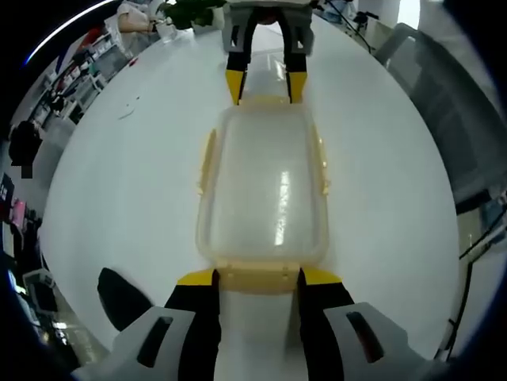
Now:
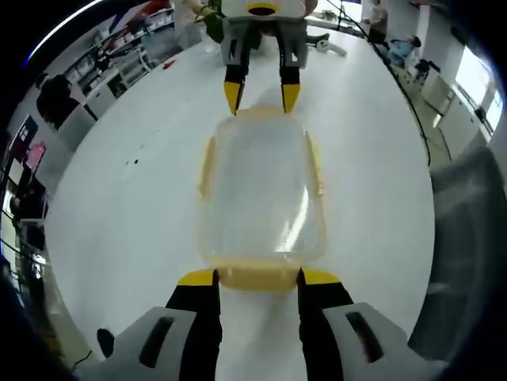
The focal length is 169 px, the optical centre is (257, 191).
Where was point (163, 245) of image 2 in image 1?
[183, 110]
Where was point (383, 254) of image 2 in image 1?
[356, 77]
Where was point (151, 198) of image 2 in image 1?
[163, 99]
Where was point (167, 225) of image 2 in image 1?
[184, 100]
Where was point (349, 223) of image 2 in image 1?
[320, 66]
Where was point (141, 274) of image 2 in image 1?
[160, 143]
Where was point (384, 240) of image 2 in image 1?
[351, 72]
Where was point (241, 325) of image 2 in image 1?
[280, 122]
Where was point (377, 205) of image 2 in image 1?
[335, 61]
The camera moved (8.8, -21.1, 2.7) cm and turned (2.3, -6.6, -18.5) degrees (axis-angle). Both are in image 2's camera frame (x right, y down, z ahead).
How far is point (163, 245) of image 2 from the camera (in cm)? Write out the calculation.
Same point in image 1: (183, 110)
Lens distortion: too large to triangulate
Depth by eye: about 20.0 cm
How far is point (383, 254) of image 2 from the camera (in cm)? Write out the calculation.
Same point in image 1: (356, 77)
Lens distortion: too large to triangulate
Depth by eye: about 16.8 cm
